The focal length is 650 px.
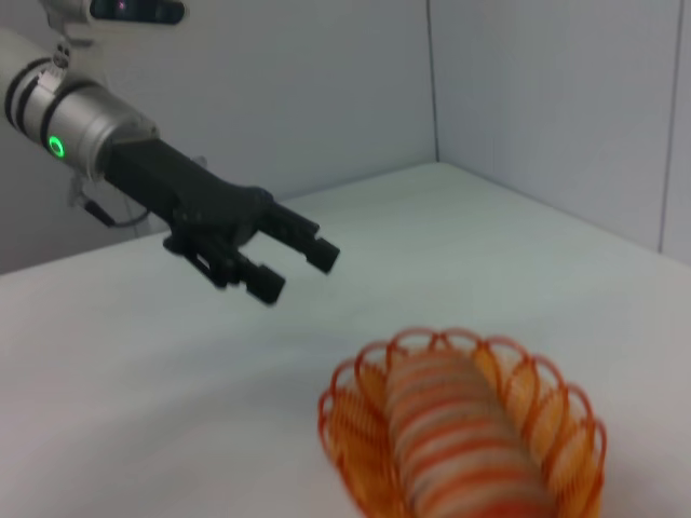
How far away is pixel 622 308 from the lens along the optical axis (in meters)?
0.50

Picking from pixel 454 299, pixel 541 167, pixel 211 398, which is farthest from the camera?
pixel 541 167

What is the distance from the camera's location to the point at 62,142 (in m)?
0.39

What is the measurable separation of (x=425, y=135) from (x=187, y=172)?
53.5 centimetres

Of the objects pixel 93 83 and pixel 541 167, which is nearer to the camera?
pixel 93 83

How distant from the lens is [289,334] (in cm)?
53.2

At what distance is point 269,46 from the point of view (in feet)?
2.45

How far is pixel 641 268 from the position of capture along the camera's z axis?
55.2 cm

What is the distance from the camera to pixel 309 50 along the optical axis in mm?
765

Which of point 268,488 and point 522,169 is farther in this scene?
point 522,169

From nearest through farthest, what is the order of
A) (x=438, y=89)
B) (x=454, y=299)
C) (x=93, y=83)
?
(x=93, y=83) < (x=454, y=299) < (x=438, y=89)

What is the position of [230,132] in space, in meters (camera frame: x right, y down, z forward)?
(-0.144, -0.151, 0.771)

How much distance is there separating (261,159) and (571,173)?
0.36 metres

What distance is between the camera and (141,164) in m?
0.38

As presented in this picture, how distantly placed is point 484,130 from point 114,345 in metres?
0.47

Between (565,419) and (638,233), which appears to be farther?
(638,233)

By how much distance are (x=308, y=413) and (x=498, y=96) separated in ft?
1.44

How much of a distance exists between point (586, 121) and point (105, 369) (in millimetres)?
468

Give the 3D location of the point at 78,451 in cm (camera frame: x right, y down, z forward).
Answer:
(-18.0, 12.6, 43.4)

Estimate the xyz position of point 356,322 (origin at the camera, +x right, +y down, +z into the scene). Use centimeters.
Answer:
(0.3, 5.1, 53.6)

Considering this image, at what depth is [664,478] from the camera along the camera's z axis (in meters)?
0.35

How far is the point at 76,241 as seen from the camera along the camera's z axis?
78.9 cm

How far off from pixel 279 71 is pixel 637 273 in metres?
0.45
